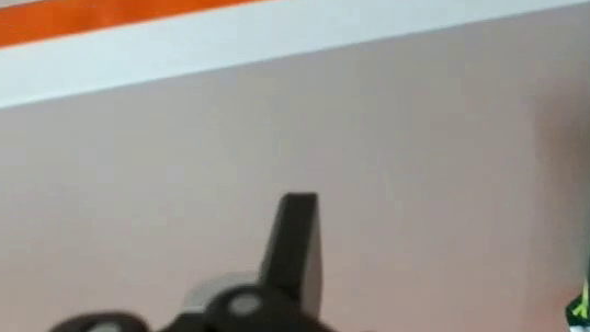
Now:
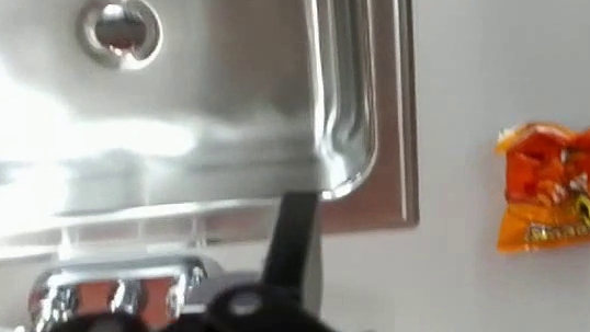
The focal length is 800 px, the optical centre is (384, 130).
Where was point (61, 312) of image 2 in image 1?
out of view
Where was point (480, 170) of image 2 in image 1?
out of view
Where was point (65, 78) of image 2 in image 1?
out of view
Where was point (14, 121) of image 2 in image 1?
out of view
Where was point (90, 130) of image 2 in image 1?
out of view
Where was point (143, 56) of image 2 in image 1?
out of view
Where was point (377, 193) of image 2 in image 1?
out of view
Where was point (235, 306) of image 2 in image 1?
on the gripper
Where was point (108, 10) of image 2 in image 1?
out of view
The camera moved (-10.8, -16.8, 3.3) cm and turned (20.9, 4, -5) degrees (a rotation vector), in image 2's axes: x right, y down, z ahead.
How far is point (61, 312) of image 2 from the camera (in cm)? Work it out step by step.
Same point in image 1: out of view, so can't triangulate
Estimated depth ≈ 61.2 cm
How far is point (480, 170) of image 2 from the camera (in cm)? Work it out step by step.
Same point in image 1: out of view, so can't triangulate
Estimated depth ≈ 64.8 cm
